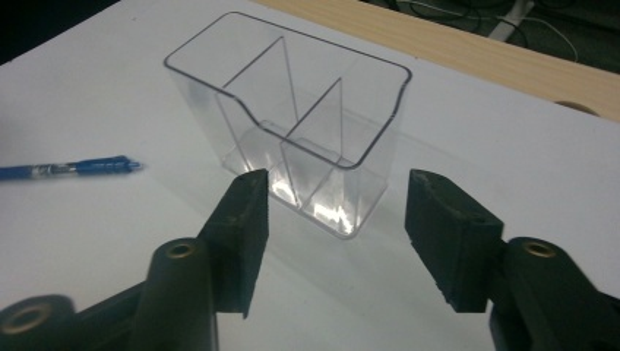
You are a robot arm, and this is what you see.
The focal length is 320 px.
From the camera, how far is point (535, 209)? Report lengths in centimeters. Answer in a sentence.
It's roughly 21.8 cm from the lens.
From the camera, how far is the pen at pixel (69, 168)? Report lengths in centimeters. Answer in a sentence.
It's roughly 26.5 cm from the lens.
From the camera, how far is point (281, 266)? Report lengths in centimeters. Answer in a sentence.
It's roughly 21.2 cm from the lens.
